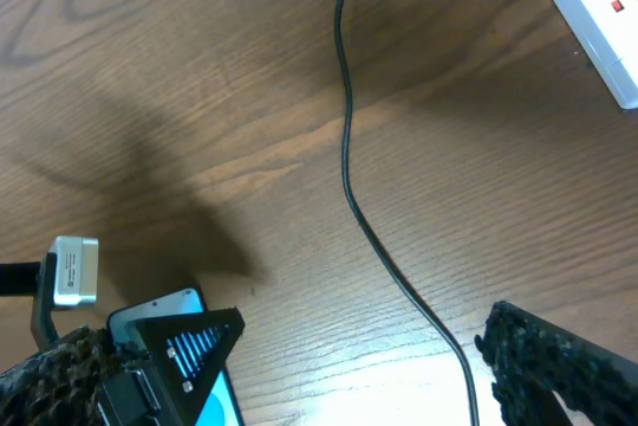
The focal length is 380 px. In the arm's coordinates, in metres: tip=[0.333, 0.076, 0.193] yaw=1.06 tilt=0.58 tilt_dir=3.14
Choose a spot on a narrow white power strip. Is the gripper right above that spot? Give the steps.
Narrow white power strip: pixel (613, 24)
Spot straight below the gripper: (362, 277)
Error right in the image ≈ 0.150 m
Error up in the image ≈ 0.154 m
Image right, in the arm's axes = (cos(yaw), sin(yaw)) = (cos(1.06), sin(1.06)) = (0.489, 0.872)
Image up, in the arm's axes = (-sin(yaw), cos(yaw)) = (-0.872, 0.489)
Move = error right × image right + error up × image up = 0.150 × (0.489, 0.872) + 0.154 × (-0.872, 0.489) = (-0.061, 0.206) m
Goal = tip + move = (0.333, 0.076) + (-0.061, 0.206) = (0.272, 0.282) m
Length of the move = √((-0.061)² + 0.206²) = 0.215 m
Lined up (within 0.02 m)? 0.215 ≥ 0.02, so no
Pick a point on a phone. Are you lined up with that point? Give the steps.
Phone: pixel (182, 302)
Spot straight below the gripper: (362, 277)
Error right in the image ≈ -0.143 m
Error up in the image ≈ -0.024 m
Image right, in the arm's axes = (cos(yaw), sin(yaw)) = (cos(1.06), sin(1.06)) = (0.489, 0.872)
Image up, in the arm's axes = (-sin(yaw), cos(yaw)) = (-0.872, 0.489)
Move = error right × image right + error up × image up = -0.143 × (0.489, 0.872) + (-0.024) × (-0.872, 0.489) = (-0.049, -0.136) m
Goal = tip + move = (0.333, 0.076) + (-0.049, -0.136) = (0.284, -0.060) m
Length of the move = √((-0.049)² + (-0.136)²) = 0.145 m
Lined up (within 0.02 m)? 0.145 ≥ 0.02, so no
